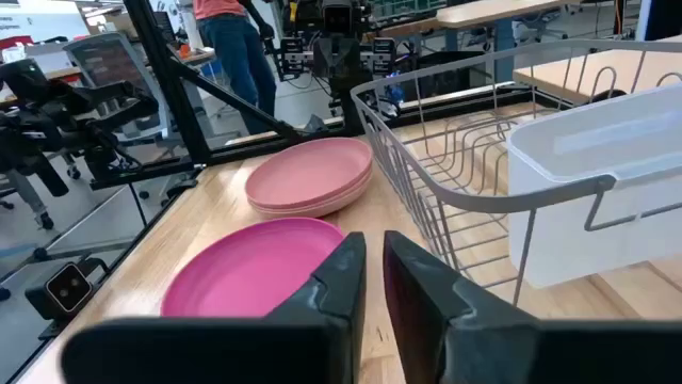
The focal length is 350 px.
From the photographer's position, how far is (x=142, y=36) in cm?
65.5

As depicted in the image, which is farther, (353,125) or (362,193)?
(353,125)

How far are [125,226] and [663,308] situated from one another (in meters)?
2.740

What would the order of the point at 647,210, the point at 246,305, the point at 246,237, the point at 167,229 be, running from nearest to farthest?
the point at 647,210
the point at 246,305
the point at 246,237
the point at 167,229

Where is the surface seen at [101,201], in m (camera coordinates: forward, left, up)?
(2.855, 1.984, -0.101)

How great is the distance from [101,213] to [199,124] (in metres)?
2.511

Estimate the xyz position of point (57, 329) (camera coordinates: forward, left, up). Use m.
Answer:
(0.375, 0.310, -0.154)

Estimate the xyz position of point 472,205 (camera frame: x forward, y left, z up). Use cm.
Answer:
(17.6, -6.8, -0.8)

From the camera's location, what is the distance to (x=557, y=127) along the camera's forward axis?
0.221m

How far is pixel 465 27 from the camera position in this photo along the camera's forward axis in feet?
6.145

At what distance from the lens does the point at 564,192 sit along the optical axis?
16.4 centimetres

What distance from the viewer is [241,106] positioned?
718 millimetres

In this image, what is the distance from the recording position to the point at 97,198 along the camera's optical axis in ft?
9.470

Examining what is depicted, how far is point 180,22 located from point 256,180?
386.5 centimetres

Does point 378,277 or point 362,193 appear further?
point 362,193

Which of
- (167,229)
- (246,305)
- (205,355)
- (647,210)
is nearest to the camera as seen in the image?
(205,355)

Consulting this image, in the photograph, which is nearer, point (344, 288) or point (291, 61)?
point (344, 288)

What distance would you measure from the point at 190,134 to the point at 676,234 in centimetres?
77.4

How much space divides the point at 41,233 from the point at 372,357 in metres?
3.149

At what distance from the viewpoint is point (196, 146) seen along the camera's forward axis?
2.518ft

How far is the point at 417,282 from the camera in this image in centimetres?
7.1

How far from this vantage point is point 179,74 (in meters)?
0.691

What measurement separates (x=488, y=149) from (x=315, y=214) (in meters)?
0.297
